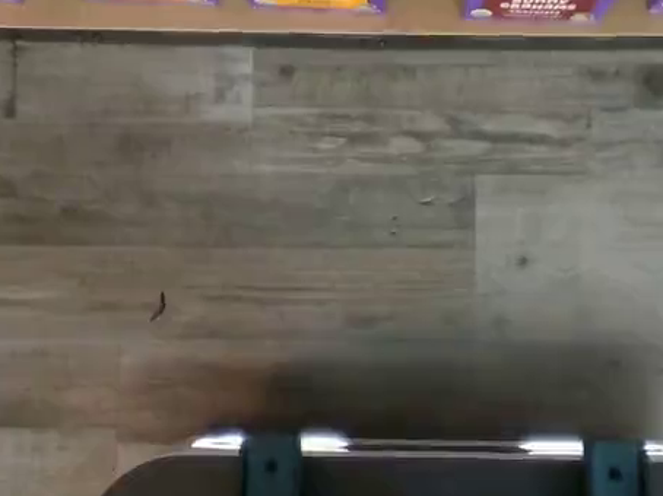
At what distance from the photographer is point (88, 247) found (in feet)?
3.248

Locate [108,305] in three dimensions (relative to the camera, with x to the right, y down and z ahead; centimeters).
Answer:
(-24.5, 6.4, 98.5)

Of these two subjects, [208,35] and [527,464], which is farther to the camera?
[208,35]

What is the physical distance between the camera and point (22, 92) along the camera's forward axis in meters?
1.005

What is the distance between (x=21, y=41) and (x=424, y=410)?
1.992 feet

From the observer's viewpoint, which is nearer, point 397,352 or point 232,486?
point 232,486

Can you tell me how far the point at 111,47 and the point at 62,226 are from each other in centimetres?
20.7

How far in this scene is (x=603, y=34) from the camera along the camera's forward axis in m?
0.901

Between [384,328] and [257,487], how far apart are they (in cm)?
38.2

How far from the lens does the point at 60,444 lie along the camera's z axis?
3.216 ft

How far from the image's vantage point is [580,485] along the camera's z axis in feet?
2.004

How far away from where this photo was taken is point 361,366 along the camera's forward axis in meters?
0.963

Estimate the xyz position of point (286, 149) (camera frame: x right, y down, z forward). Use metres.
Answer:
(-0.049, -0.110, 0.981)

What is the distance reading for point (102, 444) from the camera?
97.7 cm

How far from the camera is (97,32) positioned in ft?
3.273

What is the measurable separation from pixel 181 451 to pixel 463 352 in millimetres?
408

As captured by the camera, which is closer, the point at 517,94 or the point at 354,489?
the point at 354,489

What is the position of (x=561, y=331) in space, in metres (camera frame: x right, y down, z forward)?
(0.251, 0.092, 0.951)

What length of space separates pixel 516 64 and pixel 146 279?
473mm

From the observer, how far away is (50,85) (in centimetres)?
100.3

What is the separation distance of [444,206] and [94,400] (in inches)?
17.31
